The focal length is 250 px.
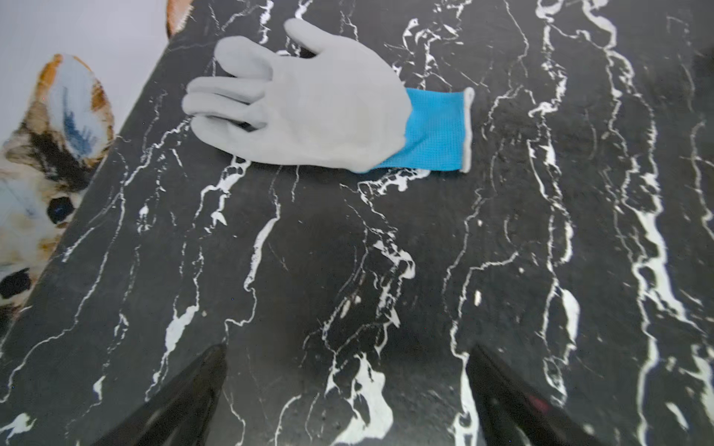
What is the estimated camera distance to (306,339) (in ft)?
0.49

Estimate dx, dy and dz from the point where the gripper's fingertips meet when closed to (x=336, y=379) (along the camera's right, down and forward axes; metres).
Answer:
(-0.007, 0.036, 0.048)

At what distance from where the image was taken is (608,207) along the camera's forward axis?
16.4 cm

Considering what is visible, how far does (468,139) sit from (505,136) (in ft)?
0.12

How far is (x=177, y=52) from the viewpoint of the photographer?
0.23 meters

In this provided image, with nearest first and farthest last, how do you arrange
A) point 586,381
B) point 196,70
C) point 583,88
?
point 586,381 < point 583,88 < point 196,70

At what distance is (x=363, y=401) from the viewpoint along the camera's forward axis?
13.9cm

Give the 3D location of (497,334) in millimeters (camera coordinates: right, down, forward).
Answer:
(87, 64, 145)

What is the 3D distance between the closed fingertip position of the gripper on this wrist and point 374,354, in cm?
5.8

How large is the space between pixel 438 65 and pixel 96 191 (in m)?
0.28

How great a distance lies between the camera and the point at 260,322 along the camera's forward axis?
0.15 metres

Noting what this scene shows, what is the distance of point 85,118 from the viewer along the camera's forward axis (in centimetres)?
21.1

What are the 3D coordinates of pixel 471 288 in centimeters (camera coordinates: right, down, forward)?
(7.6, 4.0, 15.3)

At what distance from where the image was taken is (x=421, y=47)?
0.21m

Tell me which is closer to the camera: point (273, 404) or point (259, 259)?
point (273, 404)

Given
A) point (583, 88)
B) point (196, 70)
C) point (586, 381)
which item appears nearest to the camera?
point (586, 381)

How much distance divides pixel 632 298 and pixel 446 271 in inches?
4.23

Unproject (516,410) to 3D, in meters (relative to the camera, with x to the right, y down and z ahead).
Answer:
(0.050, 0.054, 0.074)

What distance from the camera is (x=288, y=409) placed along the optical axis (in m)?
0.14

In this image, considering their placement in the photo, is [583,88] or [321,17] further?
[321,17]

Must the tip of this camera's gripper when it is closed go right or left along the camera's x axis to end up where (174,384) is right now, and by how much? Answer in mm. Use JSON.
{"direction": "left", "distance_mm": 50}

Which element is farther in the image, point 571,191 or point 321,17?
point 321,17

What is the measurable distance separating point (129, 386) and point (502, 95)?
1.030 feet

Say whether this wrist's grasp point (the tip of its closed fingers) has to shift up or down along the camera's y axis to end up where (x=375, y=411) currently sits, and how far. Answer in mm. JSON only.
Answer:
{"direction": "down", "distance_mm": 50}

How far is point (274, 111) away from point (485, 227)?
160mm

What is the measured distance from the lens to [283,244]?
168 mm

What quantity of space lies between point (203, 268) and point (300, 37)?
17.8 centimetres
